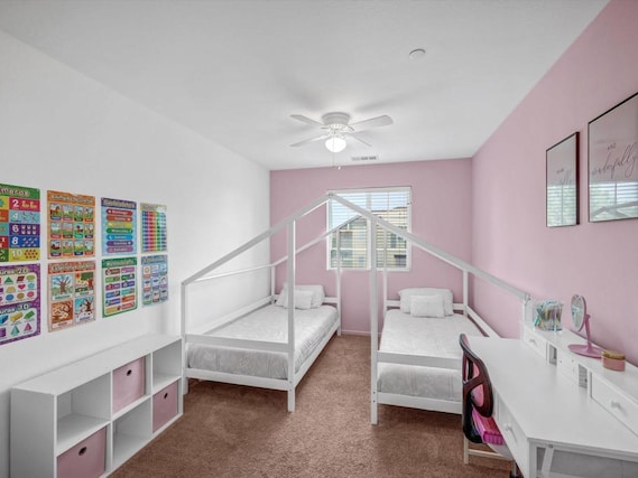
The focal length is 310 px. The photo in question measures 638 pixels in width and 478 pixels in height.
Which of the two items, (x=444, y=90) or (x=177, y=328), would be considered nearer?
(x=444, y=90)

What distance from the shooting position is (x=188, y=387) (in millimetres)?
2961

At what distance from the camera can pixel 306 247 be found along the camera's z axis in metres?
4.45

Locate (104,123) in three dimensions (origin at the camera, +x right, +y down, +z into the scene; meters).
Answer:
(-1.54, -0.83, 2.26)

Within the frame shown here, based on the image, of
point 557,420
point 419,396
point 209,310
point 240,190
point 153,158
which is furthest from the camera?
point 240,190

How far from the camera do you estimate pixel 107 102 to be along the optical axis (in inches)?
89.5

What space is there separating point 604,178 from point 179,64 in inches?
95.0

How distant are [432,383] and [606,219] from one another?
4.81ft

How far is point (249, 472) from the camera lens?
6.28ft

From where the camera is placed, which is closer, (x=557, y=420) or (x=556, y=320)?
(x=557, y=420)

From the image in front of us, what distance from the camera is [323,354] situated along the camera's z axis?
12.7 ft

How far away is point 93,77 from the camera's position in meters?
2.13

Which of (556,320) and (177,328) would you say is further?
(177,328)

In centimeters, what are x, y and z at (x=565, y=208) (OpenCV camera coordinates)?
(146, -18, 186)

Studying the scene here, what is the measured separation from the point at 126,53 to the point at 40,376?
1.95 metres

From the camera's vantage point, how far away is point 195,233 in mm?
3245

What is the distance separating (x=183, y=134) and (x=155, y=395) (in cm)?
229

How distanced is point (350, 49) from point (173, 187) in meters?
2.01

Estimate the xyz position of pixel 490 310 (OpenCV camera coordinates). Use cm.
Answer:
(188, 79, 343)

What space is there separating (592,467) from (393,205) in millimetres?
3705

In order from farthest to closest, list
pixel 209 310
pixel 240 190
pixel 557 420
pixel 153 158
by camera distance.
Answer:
1. pixel 240 190
2. pixel 209 310
3. pixel 153 158
4. pixel 557 420

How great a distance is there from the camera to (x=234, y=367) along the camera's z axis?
267 cm

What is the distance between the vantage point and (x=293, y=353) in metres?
2.54
